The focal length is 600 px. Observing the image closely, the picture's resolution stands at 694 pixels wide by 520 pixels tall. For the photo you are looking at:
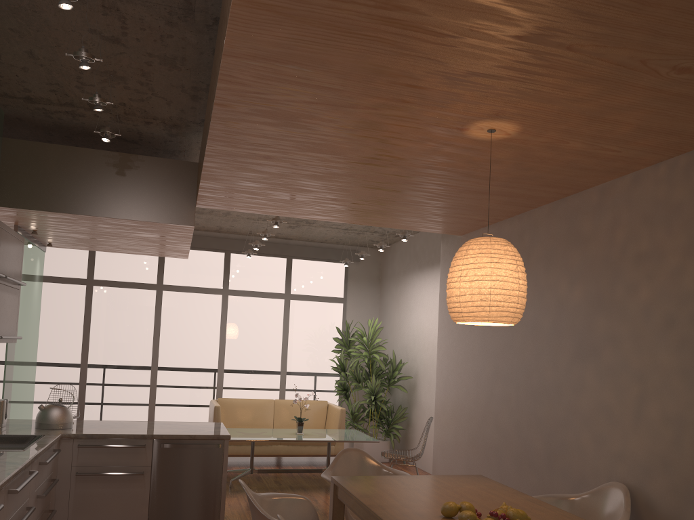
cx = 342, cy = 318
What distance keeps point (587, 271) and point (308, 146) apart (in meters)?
2.09

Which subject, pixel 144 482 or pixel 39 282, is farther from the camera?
pixel 39 282

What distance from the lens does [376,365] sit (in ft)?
30.3

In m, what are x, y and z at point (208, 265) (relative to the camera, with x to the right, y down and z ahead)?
(-2.16, -0.85, 9.63)

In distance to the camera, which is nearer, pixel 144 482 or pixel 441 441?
pixel 144 482

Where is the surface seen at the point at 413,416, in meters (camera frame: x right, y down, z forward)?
(1.02, 1.43, 8.68)

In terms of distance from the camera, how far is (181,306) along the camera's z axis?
9.49 meters

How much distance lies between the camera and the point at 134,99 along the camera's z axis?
4.49 metres

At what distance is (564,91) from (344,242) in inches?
290

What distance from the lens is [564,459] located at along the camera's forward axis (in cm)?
422

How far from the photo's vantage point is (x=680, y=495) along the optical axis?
327 centimetres

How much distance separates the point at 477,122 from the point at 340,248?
23.7 feet

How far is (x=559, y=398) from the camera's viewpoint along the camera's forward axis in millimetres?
4325

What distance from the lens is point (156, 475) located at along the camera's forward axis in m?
4.43

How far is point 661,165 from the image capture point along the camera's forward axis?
354cm

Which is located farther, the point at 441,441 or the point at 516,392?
the point at 441,441

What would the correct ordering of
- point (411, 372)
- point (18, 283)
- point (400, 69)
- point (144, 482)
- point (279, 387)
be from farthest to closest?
1. point (279, 387)
2. point (411, 372)
3. point (144, 482)
4. point (18, 283)
5. point (400, 69)

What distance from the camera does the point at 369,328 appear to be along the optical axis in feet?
28.4

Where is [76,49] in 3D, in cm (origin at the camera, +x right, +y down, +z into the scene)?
(-167, -169, 376)

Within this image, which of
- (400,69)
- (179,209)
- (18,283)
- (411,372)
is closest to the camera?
(400,69)

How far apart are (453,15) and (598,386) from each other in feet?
8.86

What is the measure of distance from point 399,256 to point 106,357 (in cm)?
483

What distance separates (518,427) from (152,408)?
20.6 feet
